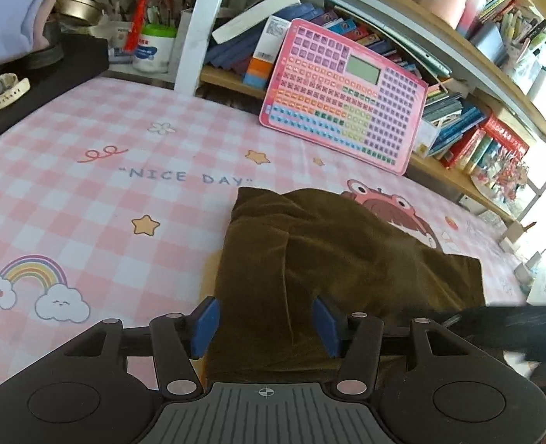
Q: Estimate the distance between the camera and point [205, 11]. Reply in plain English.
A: The depth at point [205, 11] is 15.2 inches.
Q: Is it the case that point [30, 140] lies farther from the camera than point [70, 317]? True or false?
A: true
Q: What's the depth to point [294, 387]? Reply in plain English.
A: The distance from the camera to point [294, 387] is 2.3 inches.
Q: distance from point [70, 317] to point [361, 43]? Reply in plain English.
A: The actual distance between point [70, 317] and point [361, 43] is close to 24.8 inches.
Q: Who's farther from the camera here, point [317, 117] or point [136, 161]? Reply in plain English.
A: Of point [317, 117] and point [136, 161], the one farther from the camera is point [317, 117].
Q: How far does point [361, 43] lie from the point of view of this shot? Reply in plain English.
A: In this image, the depth of point [361, 43] is roughly 19.2 inches.
